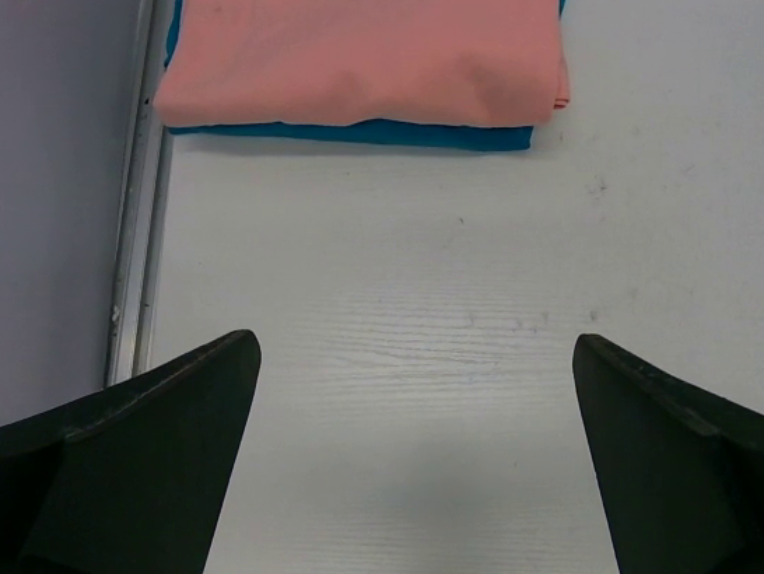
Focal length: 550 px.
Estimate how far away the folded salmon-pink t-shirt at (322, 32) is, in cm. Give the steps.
Actual size ~ 22.9 cm
Edges: (182, 32), (559, 32)
Size in pixels = 559 - 182 = 377 px
Distance = focal length * actual size / size in pixels = 550 * 22.9 / 377 = 33.4 cm
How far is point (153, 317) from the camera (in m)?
0.353
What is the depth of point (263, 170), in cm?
36.6
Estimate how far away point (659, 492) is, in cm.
9.4
